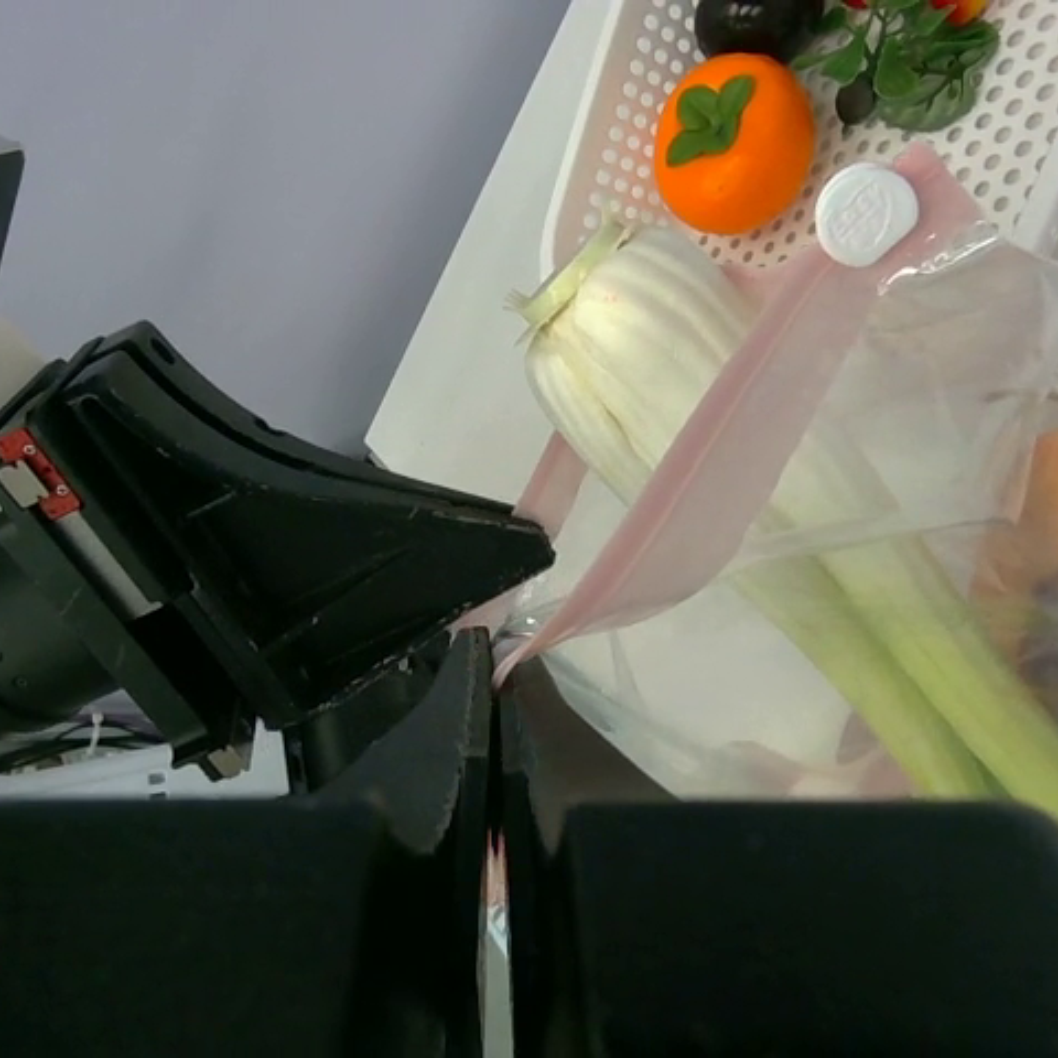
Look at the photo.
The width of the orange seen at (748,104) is 77 millimeters.
